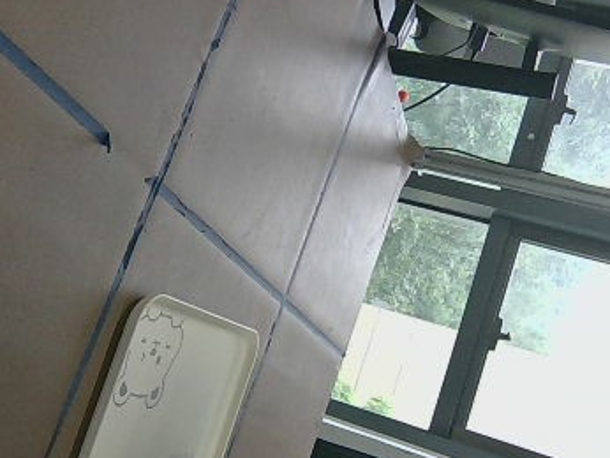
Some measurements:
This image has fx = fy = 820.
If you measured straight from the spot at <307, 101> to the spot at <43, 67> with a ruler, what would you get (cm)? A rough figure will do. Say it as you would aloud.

forty-seven centimetres

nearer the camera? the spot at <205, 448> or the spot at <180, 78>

the spot at <180, 78>

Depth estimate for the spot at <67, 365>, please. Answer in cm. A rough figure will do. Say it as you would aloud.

sixty-two centimetres

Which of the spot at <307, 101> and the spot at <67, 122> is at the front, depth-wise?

the spot at <67, 122>

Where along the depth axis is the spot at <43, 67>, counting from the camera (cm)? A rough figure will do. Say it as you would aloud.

fifty-two centimetres

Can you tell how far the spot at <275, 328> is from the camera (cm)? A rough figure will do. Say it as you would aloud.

one hundred five centimetres

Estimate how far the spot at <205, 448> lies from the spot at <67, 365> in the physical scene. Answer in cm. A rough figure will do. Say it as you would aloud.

thirty-four centimetres

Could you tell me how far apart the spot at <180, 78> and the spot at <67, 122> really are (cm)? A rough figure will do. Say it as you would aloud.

fifteen centimetres

